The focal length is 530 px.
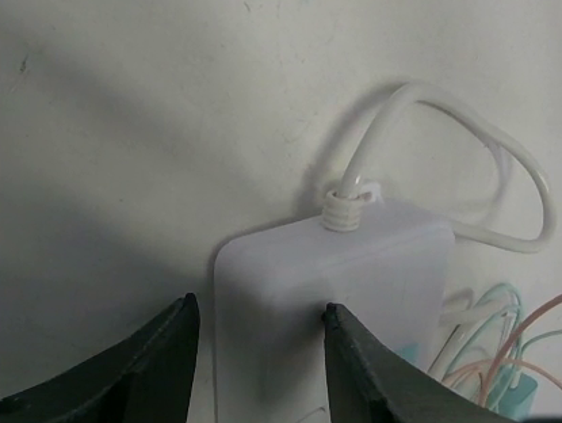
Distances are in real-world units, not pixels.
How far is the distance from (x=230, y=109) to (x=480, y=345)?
0.917 ft

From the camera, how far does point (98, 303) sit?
0.132 meters

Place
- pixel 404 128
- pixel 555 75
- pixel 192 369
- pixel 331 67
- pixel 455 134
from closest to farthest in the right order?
1. pixel 192 369
2. pixel 331 67
3. pixel 404 128
4. pixel 455 134
5. pixel 555 75

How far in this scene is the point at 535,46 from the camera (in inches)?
10.38

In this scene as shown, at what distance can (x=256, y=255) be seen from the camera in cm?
14.3

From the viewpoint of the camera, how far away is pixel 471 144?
24.8 cm

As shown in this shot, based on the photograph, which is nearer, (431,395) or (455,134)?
(431,395)

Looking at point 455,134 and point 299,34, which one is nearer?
point 299,34

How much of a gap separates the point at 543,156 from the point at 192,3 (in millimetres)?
263

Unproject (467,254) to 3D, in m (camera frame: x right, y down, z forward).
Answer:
(0.101, 0.023, 0.286)

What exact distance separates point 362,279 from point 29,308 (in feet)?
0.286

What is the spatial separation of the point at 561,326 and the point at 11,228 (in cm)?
51.2

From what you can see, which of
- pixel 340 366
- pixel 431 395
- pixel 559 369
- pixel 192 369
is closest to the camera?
pixel 431 395

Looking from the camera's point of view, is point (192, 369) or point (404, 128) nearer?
point (192, 369)

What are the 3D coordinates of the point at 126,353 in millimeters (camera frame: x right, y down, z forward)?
(-29, 27, 99)

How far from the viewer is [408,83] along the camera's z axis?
0.195m

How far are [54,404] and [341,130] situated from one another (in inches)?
5.08

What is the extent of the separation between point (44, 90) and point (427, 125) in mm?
152

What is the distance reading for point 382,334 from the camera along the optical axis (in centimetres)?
16.8

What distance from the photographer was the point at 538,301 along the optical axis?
16.23 inches

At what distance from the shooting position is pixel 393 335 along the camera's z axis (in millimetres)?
173

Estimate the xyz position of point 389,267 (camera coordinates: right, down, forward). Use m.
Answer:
(0.032, 0.017, 0.158)

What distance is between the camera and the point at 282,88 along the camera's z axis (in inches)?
6.08
